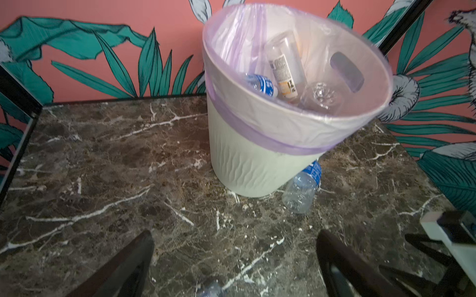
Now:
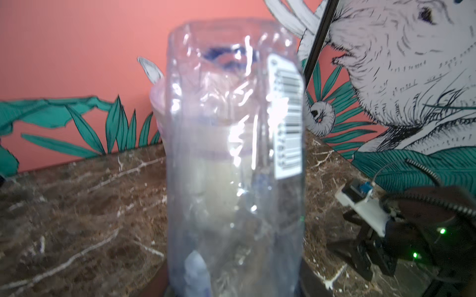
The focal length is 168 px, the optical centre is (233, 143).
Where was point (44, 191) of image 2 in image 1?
[78, 129]
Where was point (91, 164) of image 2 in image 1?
[123, 107]
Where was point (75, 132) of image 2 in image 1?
[106, 67]
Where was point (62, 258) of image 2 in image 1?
[97, 204]
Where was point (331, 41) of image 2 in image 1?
out of view
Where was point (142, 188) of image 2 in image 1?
[174, 146]
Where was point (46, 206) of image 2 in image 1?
[81, 145]
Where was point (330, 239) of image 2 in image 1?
[376, 252]
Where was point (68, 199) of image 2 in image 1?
[101, 142]
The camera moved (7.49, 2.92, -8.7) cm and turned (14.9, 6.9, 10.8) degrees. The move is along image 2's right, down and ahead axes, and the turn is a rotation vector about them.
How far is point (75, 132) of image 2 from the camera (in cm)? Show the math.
Match in image 1: (106, 67)
Lens distortion: small, but non-square pixels can throw off triangulation
Estimated depth ≈ 53.7 cm
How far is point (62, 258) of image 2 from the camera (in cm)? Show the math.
Match in image 1: (97, 204)
Lens distortion: small, but non-square pixels can throw off triangulation
Estimated depth ≈ 36.4 cm
